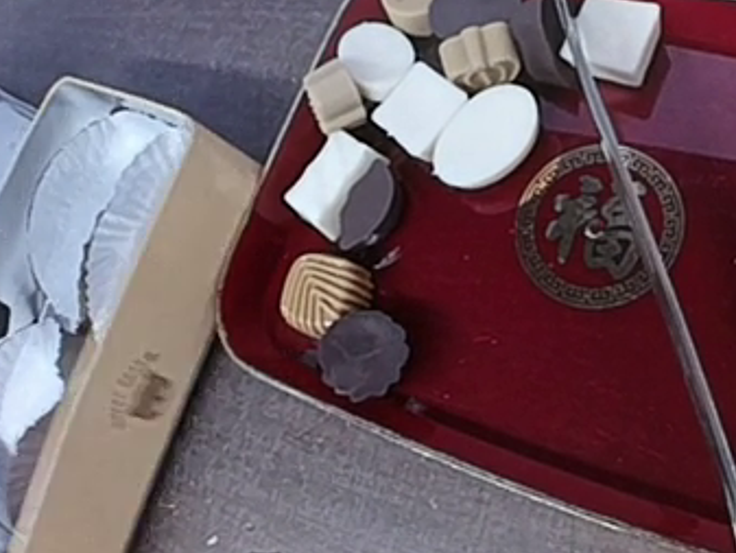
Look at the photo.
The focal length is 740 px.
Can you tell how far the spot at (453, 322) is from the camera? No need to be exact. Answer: The depth is 24 centimeters.
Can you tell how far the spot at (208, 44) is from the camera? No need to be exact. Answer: The depth is 34 centimeters.
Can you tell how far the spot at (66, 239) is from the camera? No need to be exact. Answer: The depth is 31 centimeters.
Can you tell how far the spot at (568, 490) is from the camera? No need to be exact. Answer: The depth is 21 centimeters.
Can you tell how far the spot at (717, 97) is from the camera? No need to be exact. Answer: The depth is 22 centimeters.
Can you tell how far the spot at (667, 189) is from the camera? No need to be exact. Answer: The depth is 22 centimeters.
